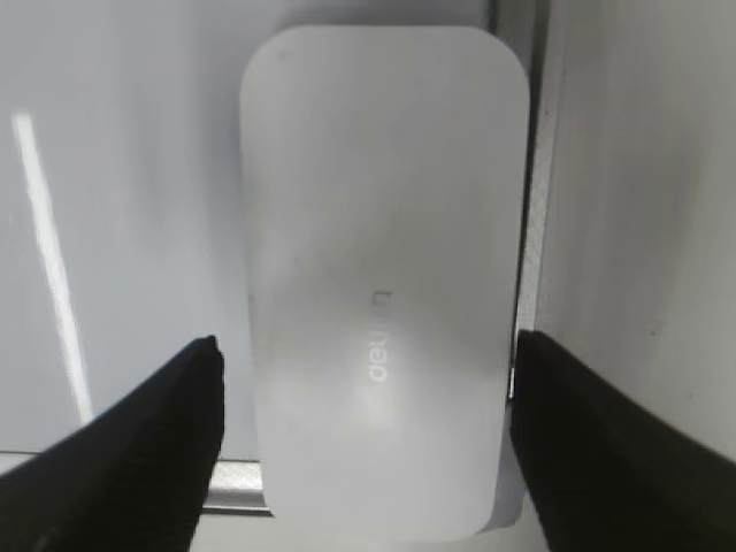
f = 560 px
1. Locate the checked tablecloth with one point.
No checked tablecloth in view, so I can't say.
2. Taking 0.2 m as the threshold, is the spot at pixel (501, 151) beyond it from the camera?
nope
3. Give the pixel coordinates of the eraser.
(385, 277)
4. I need to know if the spot at pixel (60, 271) is closer than 0.081 m to the camera.
nope
